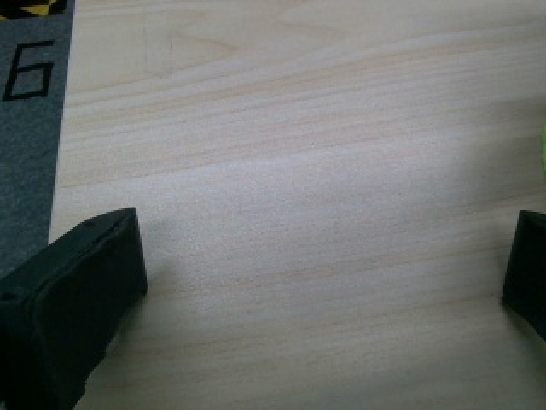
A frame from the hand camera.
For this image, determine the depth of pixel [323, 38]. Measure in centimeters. Around 13.6cm
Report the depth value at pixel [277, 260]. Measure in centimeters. Around 9.9cm
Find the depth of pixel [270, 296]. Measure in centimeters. Around 9.5cm
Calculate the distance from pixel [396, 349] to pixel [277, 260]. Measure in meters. Around 0.037m
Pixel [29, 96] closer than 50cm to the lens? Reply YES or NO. NO
